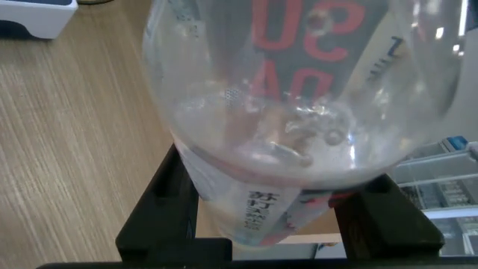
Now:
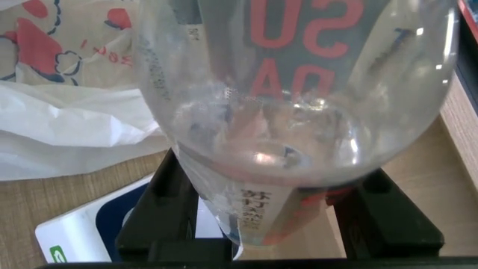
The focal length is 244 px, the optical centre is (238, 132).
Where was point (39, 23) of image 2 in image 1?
out of view
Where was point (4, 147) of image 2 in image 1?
out of view
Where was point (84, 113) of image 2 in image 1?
out of view
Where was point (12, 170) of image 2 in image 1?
out of view
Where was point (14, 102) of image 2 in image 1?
out of view
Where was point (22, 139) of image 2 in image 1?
out of view
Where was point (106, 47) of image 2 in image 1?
out of view
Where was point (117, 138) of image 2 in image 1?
out of view
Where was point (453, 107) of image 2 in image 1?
out of view
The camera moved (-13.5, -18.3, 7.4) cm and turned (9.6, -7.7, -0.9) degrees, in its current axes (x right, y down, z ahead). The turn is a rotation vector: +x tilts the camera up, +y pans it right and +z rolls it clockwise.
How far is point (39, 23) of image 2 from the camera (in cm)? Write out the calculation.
Match in image 1: out of view, so can't triangulate
Depth ≈ 19.9 cm
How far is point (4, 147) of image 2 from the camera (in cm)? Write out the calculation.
Match in image 1: out of view, so can't triangulate
Depth ≈ 13.6 cm
